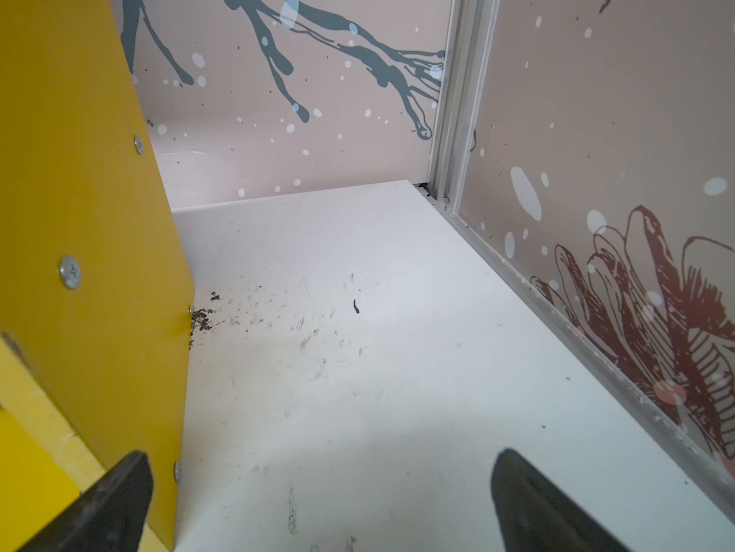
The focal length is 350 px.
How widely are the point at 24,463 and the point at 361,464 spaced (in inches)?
7.51

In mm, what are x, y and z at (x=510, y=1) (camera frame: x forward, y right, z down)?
(374, 144, -265)

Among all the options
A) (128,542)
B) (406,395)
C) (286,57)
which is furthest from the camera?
(286,57)

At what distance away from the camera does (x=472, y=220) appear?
499 millimetres

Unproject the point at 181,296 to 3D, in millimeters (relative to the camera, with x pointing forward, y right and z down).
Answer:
(261, -149, 15)

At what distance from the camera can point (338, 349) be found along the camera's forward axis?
0.878 ft

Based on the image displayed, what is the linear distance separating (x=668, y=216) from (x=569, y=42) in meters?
0.162

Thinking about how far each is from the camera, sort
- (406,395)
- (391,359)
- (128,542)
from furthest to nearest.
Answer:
(391,359) → (406,395) → (128,542)

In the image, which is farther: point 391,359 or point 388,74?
point 388,74

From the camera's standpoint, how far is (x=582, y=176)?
330 millimetres

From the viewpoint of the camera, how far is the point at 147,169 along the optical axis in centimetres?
21.9

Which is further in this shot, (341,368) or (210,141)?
(210,141)

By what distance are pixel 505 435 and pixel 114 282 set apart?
9.13 inches

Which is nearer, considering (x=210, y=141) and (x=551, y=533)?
(x=551, y=533)

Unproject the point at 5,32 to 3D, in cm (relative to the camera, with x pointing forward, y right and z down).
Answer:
(9.0, -10.9, -6.9)

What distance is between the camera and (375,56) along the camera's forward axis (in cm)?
42.7

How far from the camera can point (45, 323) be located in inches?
3.52

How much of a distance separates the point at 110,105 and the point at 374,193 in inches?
13.34

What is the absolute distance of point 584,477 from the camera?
0.699 ft

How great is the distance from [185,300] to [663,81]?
1.229 feet

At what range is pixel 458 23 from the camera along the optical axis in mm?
423

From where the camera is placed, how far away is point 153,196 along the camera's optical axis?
0.223m

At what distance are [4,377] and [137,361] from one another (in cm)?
7.7
